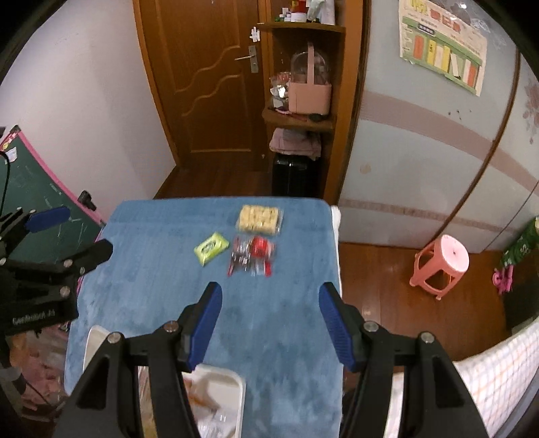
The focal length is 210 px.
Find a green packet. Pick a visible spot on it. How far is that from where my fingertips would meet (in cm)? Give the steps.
Where the fingertips would meet: pixel (271, 288), depth ≈ 12.9 cm
Green packet: pixel (216, 244), depth ≈ 43.1 cm
Forward = object depth - fingertip depth = 43.1 - 12.9 = 30.2 cm
Right of the fingertips ≈ -11.7 cm
Down from the fingertips ≈ -1.0 cm
Straight-line distance = √(forward² + right² + down²) = √(30.2² + (-11.7)² + (-1.0)²) = 32.4 cm
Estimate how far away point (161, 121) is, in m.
1.29
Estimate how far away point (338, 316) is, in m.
0.09
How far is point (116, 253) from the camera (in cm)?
44.1
